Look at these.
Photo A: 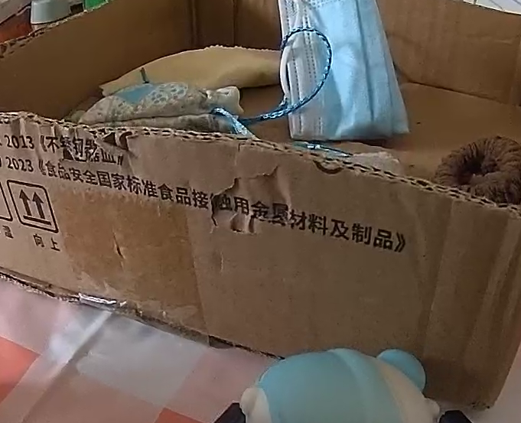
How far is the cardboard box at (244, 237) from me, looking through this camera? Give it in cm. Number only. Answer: 15.8
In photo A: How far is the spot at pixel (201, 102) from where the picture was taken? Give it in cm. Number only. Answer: 26.3
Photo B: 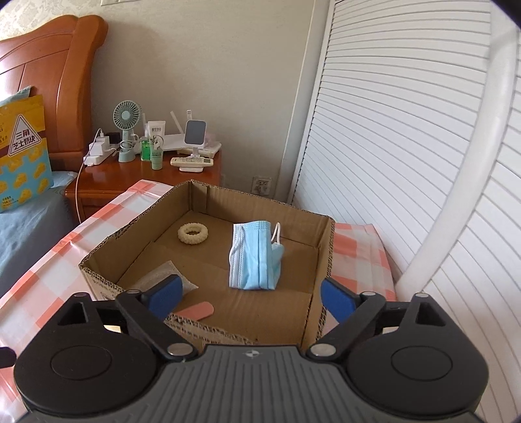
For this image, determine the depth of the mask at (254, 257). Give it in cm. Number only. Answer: 29.4
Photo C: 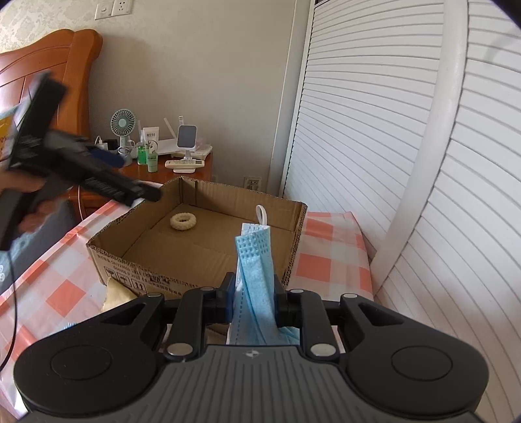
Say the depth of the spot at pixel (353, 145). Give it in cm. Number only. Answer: 54.3
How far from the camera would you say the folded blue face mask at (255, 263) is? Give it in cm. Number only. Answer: 10.9
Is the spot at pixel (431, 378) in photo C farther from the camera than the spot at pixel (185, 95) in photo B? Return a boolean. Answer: false
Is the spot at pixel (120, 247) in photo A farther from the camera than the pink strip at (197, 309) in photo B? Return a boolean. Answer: false
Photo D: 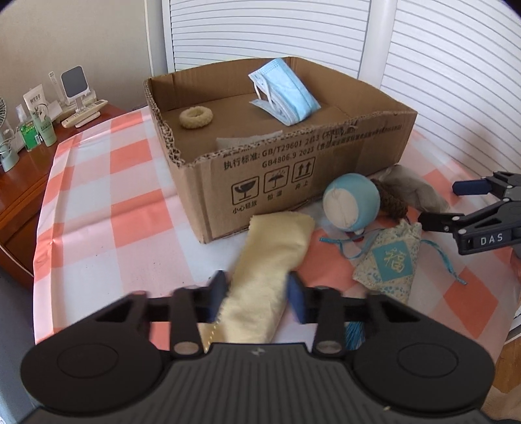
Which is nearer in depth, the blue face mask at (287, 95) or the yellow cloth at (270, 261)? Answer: yellow cloth
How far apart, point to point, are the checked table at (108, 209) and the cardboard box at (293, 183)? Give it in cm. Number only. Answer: 17.7
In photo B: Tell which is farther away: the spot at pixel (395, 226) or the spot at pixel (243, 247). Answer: spot at pixel (395, 226)
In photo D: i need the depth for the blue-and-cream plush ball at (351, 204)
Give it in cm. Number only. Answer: 16.7
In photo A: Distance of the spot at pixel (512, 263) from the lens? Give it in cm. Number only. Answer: 12.6
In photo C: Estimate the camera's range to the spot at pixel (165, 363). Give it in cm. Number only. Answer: 5.3
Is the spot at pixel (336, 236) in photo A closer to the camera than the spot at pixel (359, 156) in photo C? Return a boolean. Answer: true
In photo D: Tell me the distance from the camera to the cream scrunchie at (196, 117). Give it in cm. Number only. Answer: 26.6
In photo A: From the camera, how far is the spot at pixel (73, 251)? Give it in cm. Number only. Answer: 19.5
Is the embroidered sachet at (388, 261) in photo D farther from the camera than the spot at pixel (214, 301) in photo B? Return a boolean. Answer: false
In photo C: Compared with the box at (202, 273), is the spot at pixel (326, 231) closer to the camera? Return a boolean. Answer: false
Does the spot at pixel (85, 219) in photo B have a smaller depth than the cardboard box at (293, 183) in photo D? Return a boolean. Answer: false
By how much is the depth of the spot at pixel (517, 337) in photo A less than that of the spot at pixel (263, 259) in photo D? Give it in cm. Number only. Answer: 2.3
